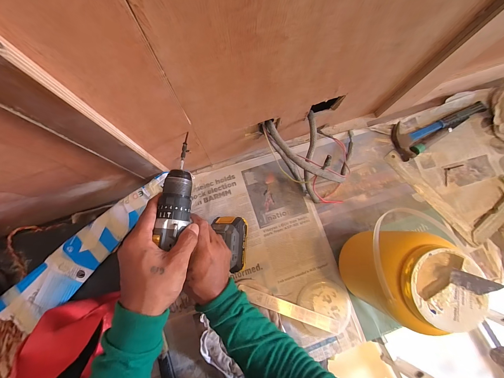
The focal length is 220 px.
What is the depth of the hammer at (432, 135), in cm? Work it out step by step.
Edge pixels: (400, 157), (482, 102)
True span parallel to the image plane ≈ 26.6 cm
Span in pixels = √((482 - 400)² + (157 - 102)²) = 99 px
Distance = focal length · true span / span in pixels = 220 · 26.6 / 99 = 59.1 cm
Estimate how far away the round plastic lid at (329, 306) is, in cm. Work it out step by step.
Edge pixels: (321, 281), (321, 336)
True span parallel to the image plane ≈ 12.8 cm
Span in pixels = 336 - 281 = 55 px
Distance = focal length · true span / span in pixels = 220 · 12.8 / 55 = 51.2 cm
